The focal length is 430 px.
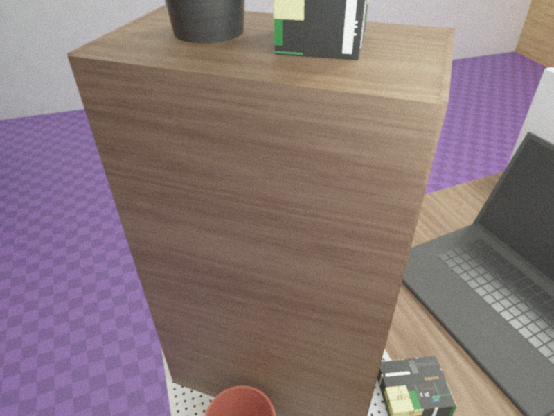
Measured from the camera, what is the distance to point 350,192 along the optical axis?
327 mm

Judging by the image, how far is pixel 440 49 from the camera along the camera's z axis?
337 millimetres

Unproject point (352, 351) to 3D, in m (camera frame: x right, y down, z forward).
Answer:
(0.079, 0.150, 0.450)

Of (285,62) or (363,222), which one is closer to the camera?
(285,62)

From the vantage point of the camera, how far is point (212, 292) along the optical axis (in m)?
0.471

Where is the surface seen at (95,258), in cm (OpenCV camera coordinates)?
(-75.8, 21.3, 179.8)

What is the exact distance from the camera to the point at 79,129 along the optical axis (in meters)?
2.662

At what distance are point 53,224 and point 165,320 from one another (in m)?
1.682

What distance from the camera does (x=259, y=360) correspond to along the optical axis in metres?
0.525

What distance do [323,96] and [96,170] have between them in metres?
2.255

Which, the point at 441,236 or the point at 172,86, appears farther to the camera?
the point at 441,236

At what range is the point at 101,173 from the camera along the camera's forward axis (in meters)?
2.284

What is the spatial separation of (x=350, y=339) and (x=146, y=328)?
125.1 cm

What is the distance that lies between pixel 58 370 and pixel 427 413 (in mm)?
1255

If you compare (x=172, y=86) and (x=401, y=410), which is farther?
(x=401, y=410)

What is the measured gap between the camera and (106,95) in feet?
1.145

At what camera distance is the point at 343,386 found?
1.634 ft
